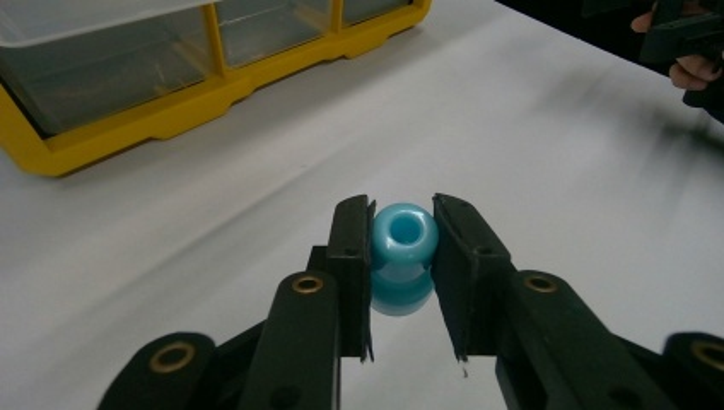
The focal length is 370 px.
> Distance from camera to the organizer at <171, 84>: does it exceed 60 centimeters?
no
